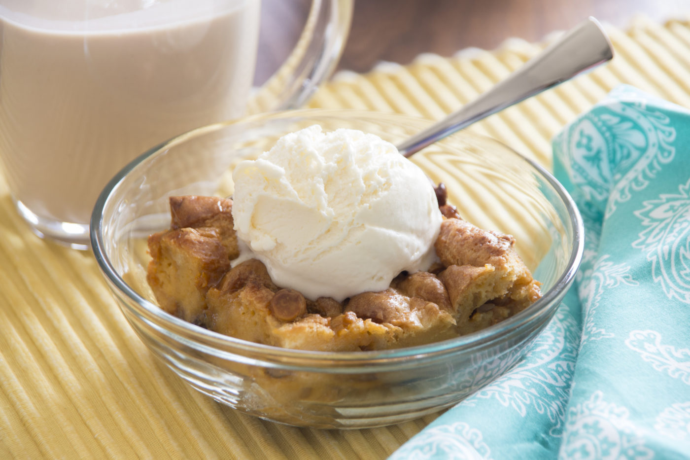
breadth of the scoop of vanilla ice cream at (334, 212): 6.0 centimeters
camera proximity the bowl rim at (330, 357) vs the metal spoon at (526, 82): the bowl rim
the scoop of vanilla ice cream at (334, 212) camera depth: 29.8 centimeters
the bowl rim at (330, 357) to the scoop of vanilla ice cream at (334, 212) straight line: 5.6 centimeters
